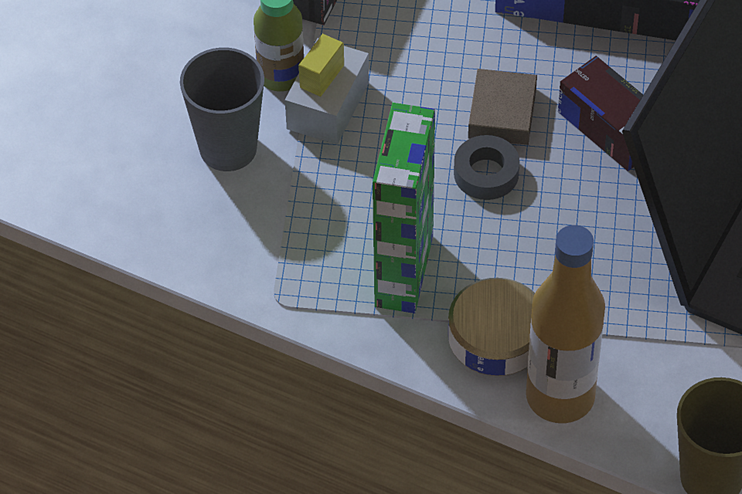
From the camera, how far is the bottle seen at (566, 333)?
Roughly 2.15 metres.

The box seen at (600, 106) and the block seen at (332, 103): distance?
Around 0.24 metres.

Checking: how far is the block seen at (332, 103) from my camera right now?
Roughly 2.41 metres from the viewpoint.

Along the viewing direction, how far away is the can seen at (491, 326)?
Close to 2.28 metres.

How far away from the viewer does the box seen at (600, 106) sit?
About 2.40 metres.

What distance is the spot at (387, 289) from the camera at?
Close to 2.31 metres.

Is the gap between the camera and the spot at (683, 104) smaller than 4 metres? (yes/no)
yes

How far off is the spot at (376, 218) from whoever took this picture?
Roughly 2.22 metres.

